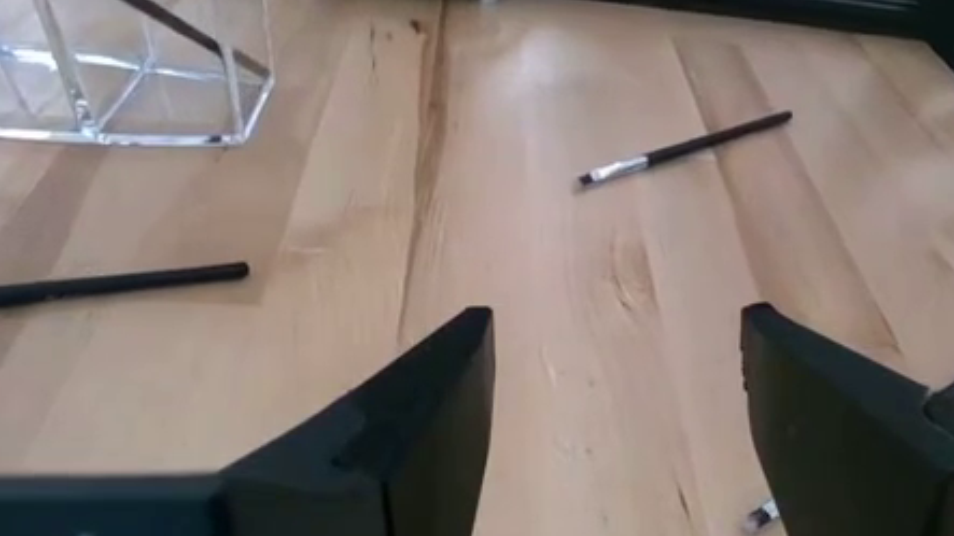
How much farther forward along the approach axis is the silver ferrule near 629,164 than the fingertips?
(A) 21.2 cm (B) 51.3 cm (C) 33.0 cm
A

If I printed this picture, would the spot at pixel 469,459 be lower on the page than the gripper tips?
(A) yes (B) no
A

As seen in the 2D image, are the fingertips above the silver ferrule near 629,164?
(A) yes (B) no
B

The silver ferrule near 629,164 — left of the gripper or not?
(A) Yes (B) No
B

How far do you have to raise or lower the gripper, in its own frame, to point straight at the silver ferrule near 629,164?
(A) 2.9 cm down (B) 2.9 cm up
A

